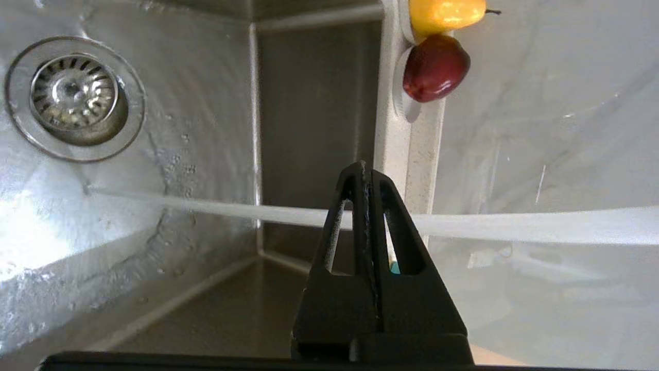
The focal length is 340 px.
Q1. Calculate the distance from point 82,300 to point 617,182. Report lengths in centimeters.
A1. 68.5

Q2. Calculate the distance from point 389,98 to point 603,64. Report lengths in centimeters.
A2. 27.4

Q3. Calculate the distance from point 94,148 to point 380,41. Report lengths in centimeters.
A3. 37.1

Q4. Estimate depth: point 617,182. Report lengths in centimeters.
A4. 44.4

Q5. Looking at this photo, is point 94,148 or point 603,64 farther from where the picture was taken?
A5. point 603,64

Q6. How far off is point 82,300 from whoever took this picture? Report lengths in centimeters.
A6. 37.9

Q7. How much distance separates the camera from point 380,41? Report lengths in centimeters.
A7. 44.8

